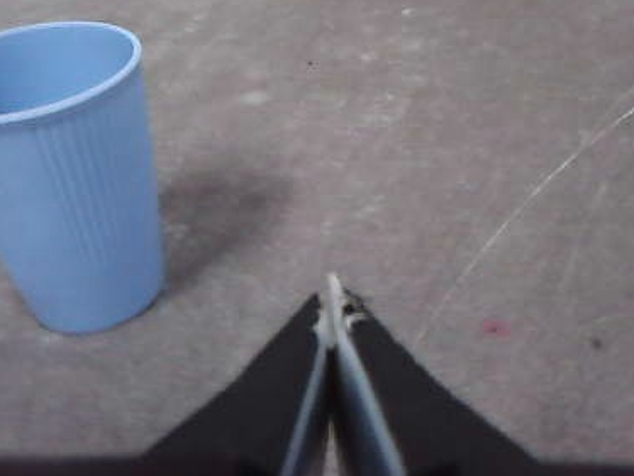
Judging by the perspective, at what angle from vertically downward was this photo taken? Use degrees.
52

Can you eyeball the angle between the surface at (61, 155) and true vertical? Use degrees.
6

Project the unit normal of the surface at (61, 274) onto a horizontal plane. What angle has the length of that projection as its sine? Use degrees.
83

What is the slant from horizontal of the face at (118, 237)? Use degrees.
82

